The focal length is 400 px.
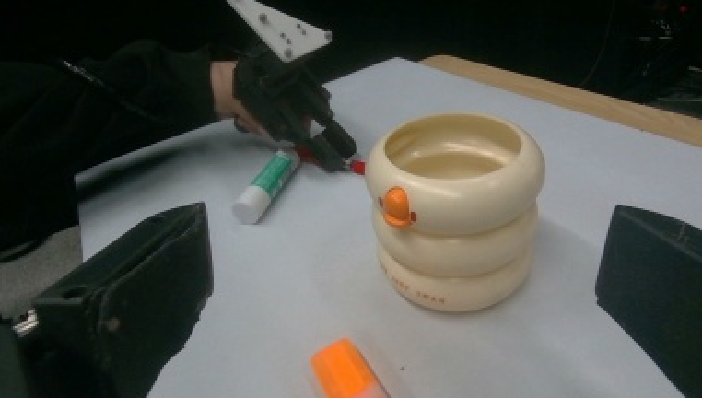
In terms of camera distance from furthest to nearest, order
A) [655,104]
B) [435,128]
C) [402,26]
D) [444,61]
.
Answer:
1. [655,104]
2. [402,26]
3. [444,61]
4. [435,128]

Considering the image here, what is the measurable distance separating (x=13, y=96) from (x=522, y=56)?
1541 millimetres

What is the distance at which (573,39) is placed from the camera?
136.2cm

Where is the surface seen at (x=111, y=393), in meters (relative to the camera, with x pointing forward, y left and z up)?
(0.059, 0.035, -0.028)

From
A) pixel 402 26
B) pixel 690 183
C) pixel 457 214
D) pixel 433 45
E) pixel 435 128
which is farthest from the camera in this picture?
pixel 433 45

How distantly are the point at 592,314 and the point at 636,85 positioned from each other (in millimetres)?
1753

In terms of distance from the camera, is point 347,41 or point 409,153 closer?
point 409,153

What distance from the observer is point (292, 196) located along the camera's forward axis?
1.279 ft

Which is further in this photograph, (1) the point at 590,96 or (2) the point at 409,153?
(1) the point at 590,96

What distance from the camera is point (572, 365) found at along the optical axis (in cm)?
21.5

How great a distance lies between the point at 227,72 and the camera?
41.0 centimetres

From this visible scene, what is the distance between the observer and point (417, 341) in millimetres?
243

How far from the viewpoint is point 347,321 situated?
0.860ft

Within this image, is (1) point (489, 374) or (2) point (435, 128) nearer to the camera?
(1) point (489, 374)

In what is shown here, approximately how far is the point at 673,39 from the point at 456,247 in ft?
6.42

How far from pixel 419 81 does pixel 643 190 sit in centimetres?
33.2

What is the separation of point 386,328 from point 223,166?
0.949ft

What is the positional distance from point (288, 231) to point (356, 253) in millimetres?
69

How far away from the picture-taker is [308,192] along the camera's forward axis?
1.277ft

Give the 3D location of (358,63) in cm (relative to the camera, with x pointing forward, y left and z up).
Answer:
(126.8, -2.4, 43.0)

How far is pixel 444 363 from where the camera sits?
0.23 meters

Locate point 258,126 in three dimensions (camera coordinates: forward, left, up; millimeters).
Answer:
(415, 94, 75)

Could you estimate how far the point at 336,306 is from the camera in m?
0.27
